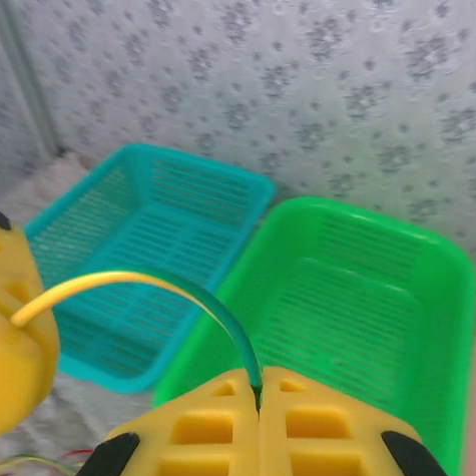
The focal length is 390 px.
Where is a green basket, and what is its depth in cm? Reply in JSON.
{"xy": [352, 298], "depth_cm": 54.7}
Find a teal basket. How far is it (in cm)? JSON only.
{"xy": [178, 212], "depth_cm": 65.2}
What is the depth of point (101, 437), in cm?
41.8
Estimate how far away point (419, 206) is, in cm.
53.7
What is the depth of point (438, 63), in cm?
41.7
